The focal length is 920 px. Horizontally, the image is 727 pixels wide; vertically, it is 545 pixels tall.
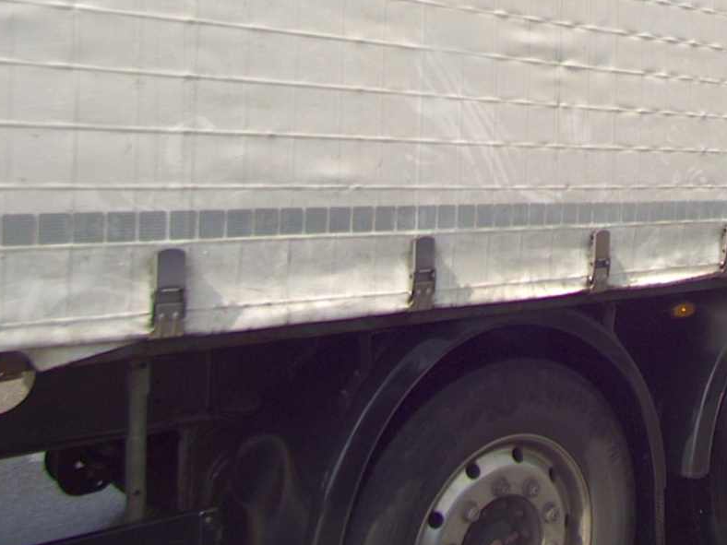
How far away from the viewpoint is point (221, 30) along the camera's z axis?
70.2 inches

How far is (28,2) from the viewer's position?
5.45 feet

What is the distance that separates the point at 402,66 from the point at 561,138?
0.56m

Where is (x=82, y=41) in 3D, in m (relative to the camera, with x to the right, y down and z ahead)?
(-0.48, -0.39, 1.68)

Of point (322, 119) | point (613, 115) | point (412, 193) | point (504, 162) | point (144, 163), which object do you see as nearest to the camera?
point (144, 163)

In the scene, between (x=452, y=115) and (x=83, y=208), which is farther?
(x=452, y=115)

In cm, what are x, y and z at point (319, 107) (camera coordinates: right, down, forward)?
(-8, -30, 176)

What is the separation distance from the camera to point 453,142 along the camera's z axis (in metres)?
2.05

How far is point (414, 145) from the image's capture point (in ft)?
6.65

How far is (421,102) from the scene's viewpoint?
2034 mm

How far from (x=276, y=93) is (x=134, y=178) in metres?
0.30

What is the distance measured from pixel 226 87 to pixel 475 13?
2.05ft

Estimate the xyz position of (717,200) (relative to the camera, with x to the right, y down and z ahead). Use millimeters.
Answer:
(998, -184, 2480)

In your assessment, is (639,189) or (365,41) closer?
(365,41)

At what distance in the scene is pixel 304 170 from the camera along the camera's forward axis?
1.88 m

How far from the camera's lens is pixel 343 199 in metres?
1.96

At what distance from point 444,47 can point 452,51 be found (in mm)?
23

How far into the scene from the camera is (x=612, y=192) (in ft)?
7.67

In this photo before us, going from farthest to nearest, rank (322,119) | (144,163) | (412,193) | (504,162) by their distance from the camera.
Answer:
(504,162)
(412,193)
(322,119)
(144,163)

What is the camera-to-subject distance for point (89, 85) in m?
1.67

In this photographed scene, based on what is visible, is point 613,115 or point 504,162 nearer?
point 504,162

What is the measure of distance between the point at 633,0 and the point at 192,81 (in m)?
1.24

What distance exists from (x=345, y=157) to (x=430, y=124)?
0.81ft
